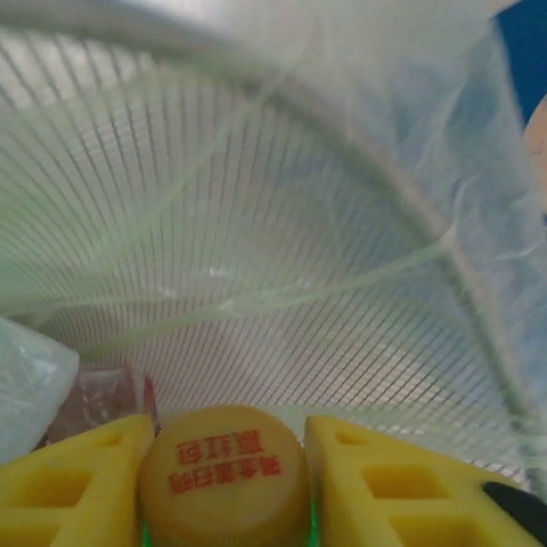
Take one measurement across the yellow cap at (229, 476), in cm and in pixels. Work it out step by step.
True size ≈ 2.8 cm
Opposite edges: (139, 476), (308, 476)
Size in the image = 308 − 139 = 169 px
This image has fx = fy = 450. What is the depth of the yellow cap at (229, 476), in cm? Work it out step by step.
Distance = focal length × true size / size in the image = 450 × 2.8 / 169 = 7.5 cm
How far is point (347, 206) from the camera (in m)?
0.118
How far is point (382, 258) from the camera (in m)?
0.130
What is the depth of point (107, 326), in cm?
21.4
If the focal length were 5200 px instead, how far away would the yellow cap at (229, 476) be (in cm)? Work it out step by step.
Distance = focal length × true size / size in the image = 5200 × 2.8 / 169 = 86.2 cm
